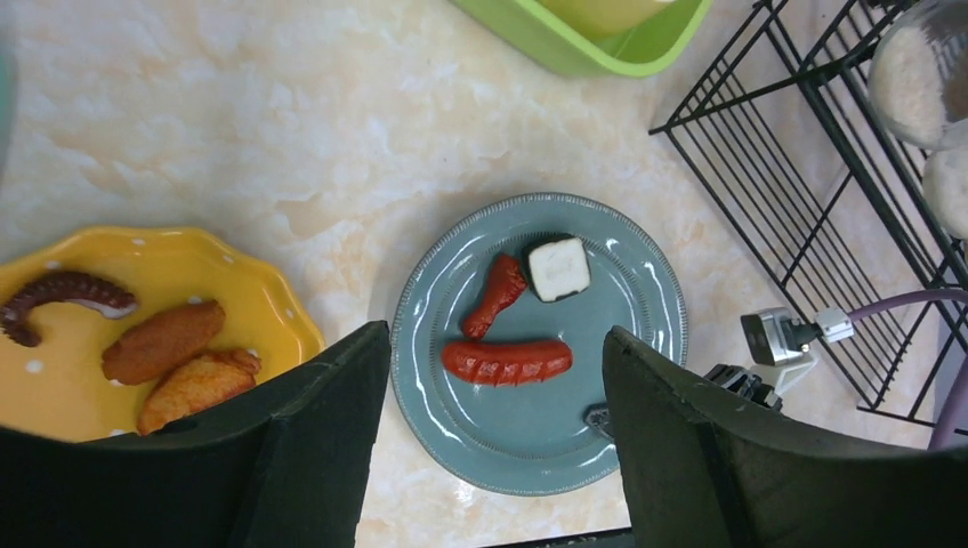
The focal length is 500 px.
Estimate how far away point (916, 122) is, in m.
0.329
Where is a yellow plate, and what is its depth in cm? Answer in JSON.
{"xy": [172, 265], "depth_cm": 29.1}
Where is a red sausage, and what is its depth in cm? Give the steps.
Location: (482, 364)
Edges: (444, 364), (572, 361)
Span in the image = sqrt((572 - 444)**2 + (364 - 361)**2) = 128 px
Real span ~ 9.1 cm
Depth = focal length * real span / span in the image = 500 * 9.1 / 128 = 35.5 cm
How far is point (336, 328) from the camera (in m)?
0.342
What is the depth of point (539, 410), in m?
0.368
